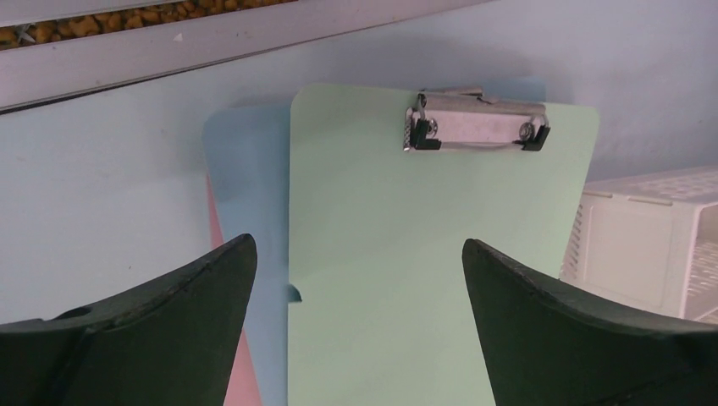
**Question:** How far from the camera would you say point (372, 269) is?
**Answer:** about 217 millimetres

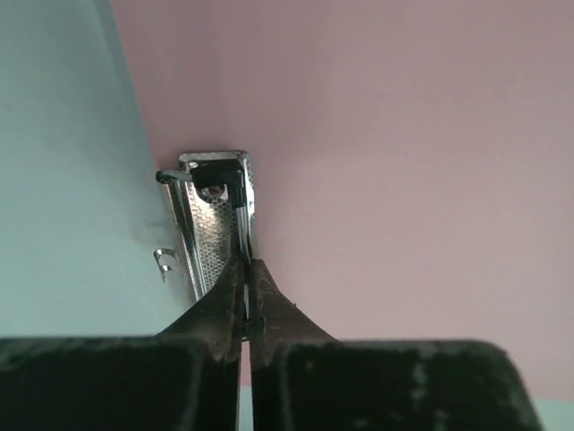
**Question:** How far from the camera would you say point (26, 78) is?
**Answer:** about 110 millimetres

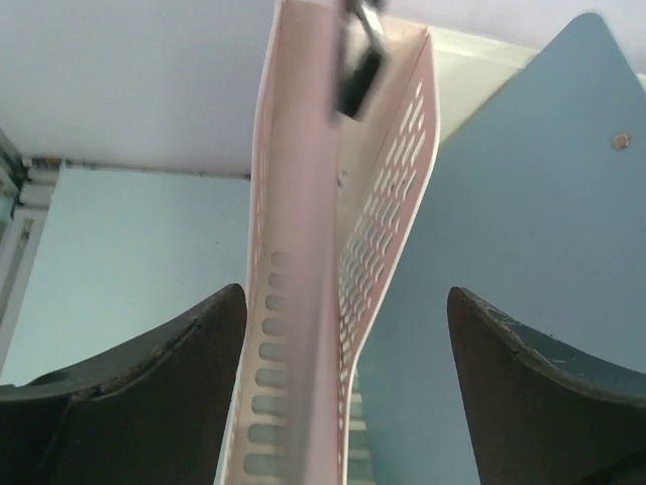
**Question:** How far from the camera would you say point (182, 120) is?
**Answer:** about 420 millimetres

